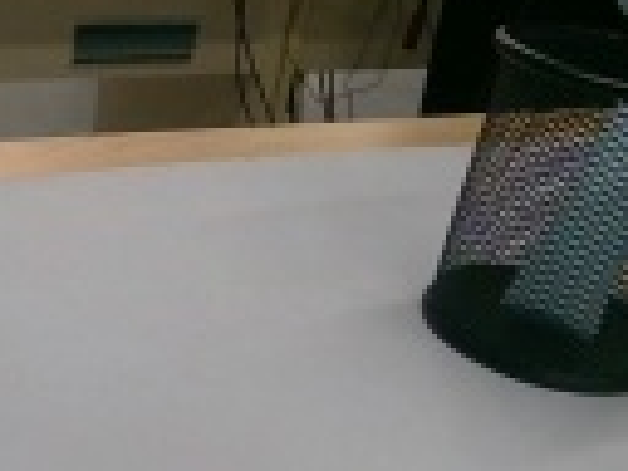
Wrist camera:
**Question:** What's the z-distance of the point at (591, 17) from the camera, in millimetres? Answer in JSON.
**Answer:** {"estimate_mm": 1466}

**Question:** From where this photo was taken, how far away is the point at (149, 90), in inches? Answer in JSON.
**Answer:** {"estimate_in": 73.3}

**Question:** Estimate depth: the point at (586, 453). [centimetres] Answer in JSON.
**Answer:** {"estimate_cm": 33.4}

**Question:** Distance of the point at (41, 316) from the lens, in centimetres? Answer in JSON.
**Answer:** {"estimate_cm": 34.0}

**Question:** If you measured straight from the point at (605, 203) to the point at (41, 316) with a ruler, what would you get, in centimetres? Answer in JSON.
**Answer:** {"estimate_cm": 17.7}

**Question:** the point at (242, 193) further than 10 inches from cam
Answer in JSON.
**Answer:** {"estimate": true}

